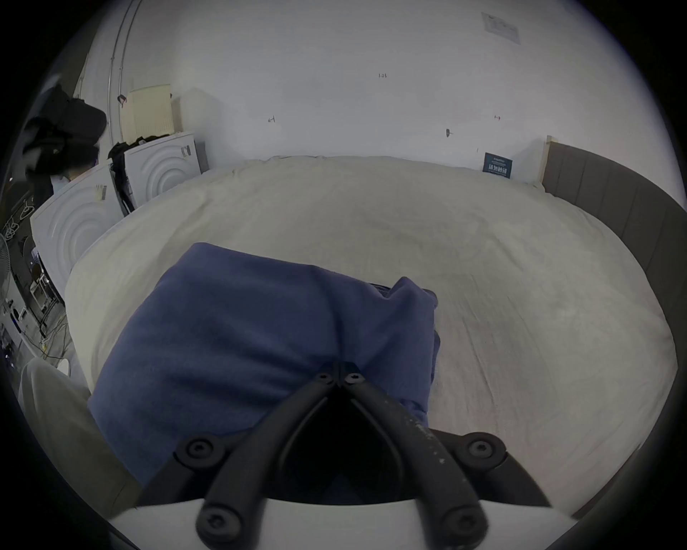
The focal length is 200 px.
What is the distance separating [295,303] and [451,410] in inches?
4.75

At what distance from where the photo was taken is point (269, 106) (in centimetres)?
87.1

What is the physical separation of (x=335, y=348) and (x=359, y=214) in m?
0.23

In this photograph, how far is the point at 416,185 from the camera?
1.377 ft

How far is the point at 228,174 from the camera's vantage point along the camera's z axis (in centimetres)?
71.9

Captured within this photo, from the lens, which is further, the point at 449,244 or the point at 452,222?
the point at 452,222

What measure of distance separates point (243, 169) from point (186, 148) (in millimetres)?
692

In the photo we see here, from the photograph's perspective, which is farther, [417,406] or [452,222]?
[452,222]

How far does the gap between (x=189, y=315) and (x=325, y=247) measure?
0.508 feet

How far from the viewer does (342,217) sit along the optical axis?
287 mm

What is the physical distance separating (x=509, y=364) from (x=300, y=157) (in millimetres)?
1128

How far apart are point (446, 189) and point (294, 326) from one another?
0.47 metres

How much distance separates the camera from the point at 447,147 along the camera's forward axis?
828 millimetres

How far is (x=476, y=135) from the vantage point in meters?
0.73

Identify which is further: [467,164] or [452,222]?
[467,164]

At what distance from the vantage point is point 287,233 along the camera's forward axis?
0.26 metres

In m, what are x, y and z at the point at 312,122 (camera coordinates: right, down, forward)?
(-0.174, -0.840, 0.907)

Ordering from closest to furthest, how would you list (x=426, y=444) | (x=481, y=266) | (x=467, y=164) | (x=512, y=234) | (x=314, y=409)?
(x=426, y=444) → (x=314, y=409) → (x=481, y=266) → (x=512, y=234) → (x=467, y=164)

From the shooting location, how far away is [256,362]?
0.11m

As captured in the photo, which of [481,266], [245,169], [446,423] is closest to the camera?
[446,423]

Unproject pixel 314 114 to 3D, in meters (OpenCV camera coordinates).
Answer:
(-0.158, -0.875, 0.871)

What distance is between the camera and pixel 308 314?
0.405ft

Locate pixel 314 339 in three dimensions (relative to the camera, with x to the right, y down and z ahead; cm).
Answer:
(-1.8, 3.8, 11.7)
